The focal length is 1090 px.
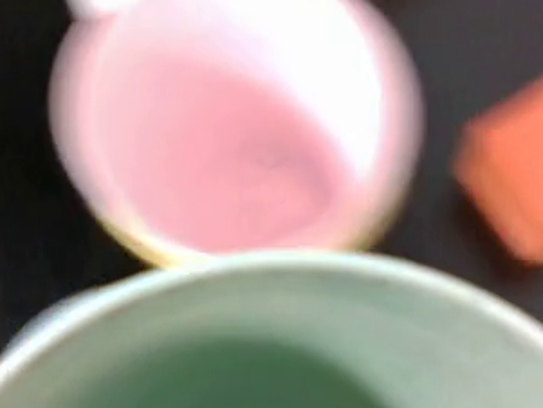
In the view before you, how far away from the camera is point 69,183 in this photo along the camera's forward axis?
1.216ft

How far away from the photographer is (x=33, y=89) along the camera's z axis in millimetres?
381

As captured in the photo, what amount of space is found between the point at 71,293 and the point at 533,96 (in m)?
0.17

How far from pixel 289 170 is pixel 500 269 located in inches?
3.18

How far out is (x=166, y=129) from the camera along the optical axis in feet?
1.05

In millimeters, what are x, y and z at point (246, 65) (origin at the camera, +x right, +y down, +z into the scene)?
(-7, -40, 321)

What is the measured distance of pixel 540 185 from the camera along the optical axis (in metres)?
0.34

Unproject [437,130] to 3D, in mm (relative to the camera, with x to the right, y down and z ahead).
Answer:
(55, -24, 375)

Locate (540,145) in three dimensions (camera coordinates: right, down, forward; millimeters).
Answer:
(81, -17, 342)

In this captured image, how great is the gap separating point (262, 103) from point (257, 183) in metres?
0.02

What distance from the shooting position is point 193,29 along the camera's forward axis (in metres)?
0.31

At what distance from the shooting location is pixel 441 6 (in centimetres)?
38.8

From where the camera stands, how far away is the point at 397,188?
0.37 m

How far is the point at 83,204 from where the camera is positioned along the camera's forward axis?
36.8 cm

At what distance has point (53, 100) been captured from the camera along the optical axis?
0.38 meters

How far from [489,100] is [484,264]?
57 millimetres

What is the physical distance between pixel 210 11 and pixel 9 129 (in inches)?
4.18
